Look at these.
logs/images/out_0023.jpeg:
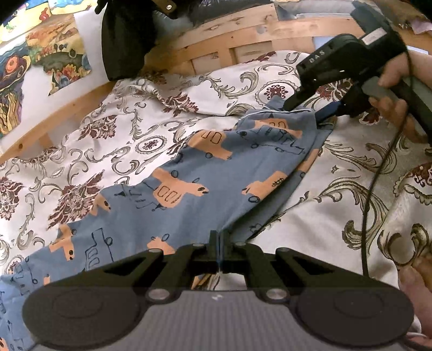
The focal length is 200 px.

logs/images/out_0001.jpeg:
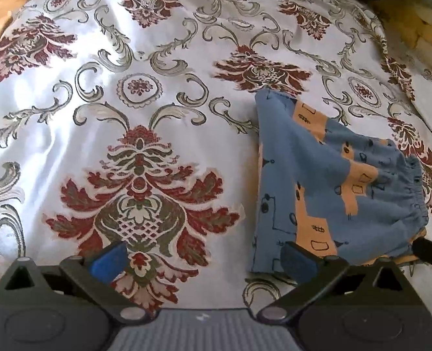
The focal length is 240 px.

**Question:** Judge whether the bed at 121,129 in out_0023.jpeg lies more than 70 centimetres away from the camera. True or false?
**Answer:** false

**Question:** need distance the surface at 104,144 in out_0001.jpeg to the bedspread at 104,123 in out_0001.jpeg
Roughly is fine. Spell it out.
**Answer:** three centimetres

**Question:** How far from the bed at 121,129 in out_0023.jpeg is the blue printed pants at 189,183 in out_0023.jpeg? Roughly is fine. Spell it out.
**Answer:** thirty-eight centimetres

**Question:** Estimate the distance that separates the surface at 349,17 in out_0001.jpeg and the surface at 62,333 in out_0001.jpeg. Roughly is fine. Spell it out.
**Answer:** seventy-four centimetres

